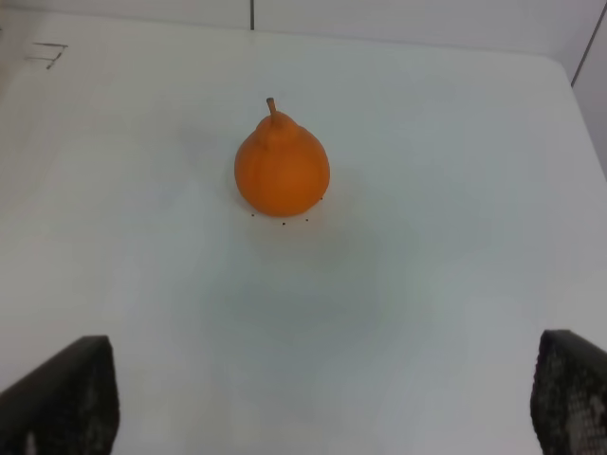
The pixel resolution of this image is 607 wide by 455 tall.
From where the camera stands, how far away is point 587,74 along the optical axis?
2.128ft

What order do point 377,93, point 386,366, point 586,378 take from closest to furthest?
1. point 586,378
2. point 386,366
3. point 377,93

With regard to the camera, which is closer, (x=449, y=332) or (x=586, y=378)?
(x=586, y=378)

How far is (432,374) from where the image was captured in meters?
0.387

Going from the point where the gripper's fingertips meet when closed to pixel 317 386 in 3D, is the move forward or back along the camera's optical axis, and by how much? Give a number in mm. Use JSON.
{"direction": "forward", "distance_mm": 259}

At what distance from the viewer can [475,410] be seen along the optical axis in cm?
37.1

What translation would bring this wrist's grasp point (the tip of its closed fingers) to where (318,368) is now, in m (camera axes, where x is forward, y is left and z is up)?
(0.267, -0.006, -0.064)

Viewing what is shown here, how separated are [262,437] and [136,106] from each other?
0.346 m

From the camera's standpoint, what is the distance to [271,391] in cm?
37.6

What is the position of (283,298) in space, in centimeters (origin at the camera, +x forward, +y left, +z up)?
(42.1, 1.6, -5.1)

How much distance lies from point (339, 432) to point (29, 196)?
31.1 cm

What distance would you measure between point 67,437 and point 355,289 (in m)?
0.338

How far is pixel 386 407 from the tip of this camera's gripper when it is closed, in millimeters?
271

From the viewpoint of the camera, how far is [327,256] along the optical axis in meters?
0.445

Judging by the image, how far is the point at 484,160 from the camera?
0.523 m

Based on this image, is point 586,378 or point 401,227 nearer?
point 586,378

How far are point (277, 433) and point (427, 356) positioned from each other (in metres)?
0.113

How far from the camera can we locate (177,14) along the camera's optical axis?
0.659m

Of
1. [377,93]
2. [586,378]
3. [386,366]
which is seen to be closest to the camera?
[586,378]

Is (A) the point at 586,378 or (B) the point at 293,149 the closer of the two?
(A) the point at 586,378

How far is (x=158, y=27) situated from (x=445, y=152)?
35.4 cm

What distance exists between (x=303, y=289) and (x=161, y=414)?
13.0 centimetres

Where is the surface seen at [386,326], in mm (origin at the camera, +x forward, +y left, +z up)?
(408, -57, -69)

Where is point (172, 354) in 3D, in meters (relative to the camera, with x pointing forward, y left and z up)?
(0.389, 0.089, -0.085)

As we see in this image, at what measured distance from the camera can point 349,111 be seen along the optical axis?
0.567 meters

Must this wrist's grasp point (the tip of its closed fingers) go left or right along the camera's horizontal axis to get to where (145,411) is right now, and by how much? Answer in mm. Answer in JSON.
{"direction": "left", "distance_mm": 103}

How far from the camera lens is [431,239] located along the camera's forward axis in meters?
0.460
